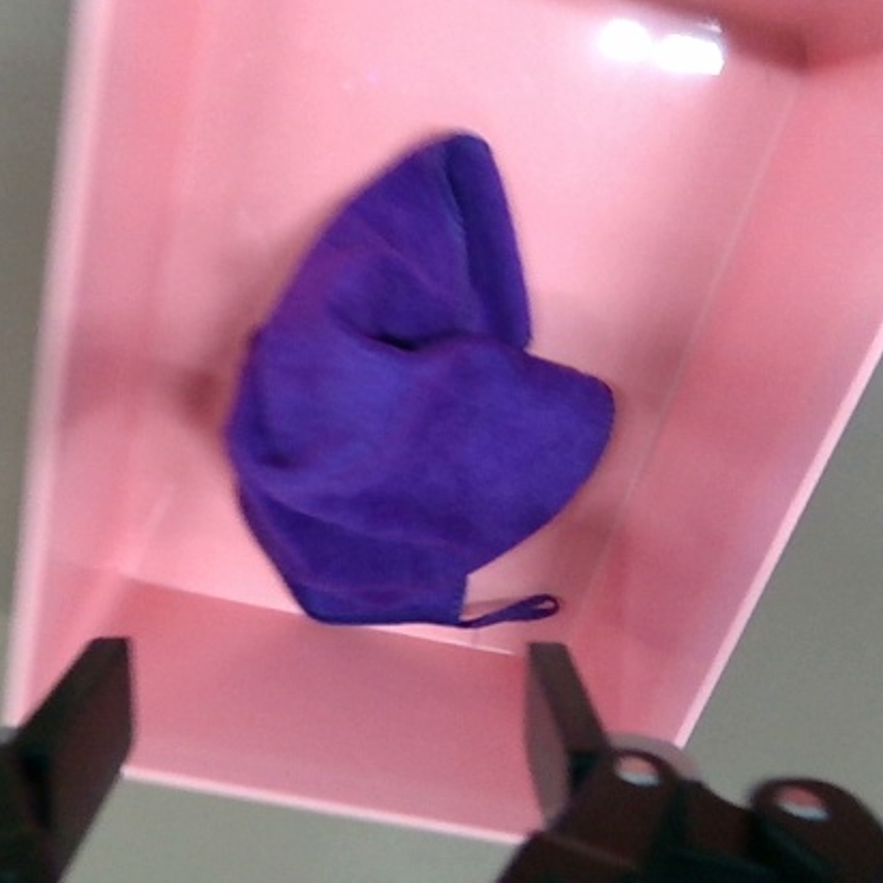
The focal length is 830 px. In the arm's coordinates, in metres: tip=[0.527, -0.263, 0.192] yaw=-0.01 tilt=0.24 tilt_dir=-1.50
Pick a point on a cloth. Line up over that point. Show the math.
Cloth: pixel (399, 421)
Going straight down, the gripper lands at: (348, 403)
Offset right in the image ≈ 0.018 m
Offset up in the image ≈ -0.009 m
Image right, in the arm's axes = (cos(yaw), sin(yaw)) = (cos(-0.01), sin(-0.01)) = (1.000, -0.010)
Image up, in the arm's axes = (-sin(yaw), cos(yaw)) = (0.010, 1.000)
Move = offset right × image right + offset up × image up = 0.018 × (1.000, -0.010) + (-0.009) × (0.010, 1.000) = (0.018, -0.009) m
Target = tip + move = (0.527, -0.263) + (0.018, -0.009) = (0.545, -0.272) m
Length of the move = √(0.018² + (-0.009)²) = 0.02012 m
Already lined up (within 0.02 m)? 0.02012 ≥ 0.02, so no
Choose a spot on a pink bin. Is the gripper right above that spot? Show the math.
Pink bin: pixel (65, 286)
Going straight down, the gripper lands at: (348, 403)
Offset right in the image ≈ -0.079 m
Offset up in the image ≈ 0.053 m
Image right, in the arm's axes = (cos(yaw), sin(yaw)) = (cos(-0.01), sin(-0.01)) = (1.000, -0.010)
Image up, in the arm's axes = (-sin(yaw), cos(yaw)) = (0.010, 1.000)
Move = offset right × image right + offset up × image up = -0.079 × (1.000, -0.010) + 0.053 × (0.010, 1.000) = (-0.078, 0.054) m
Target = tip + move = (0.527, -0.263) + (-0.078, 0.054) = (0.449, -0.209) m
Length of the move = √((-0.078)² + 0.054²) = 0.095 m
Lined up (within 0.02 m)? 0.095 ≥ 0.02, so no
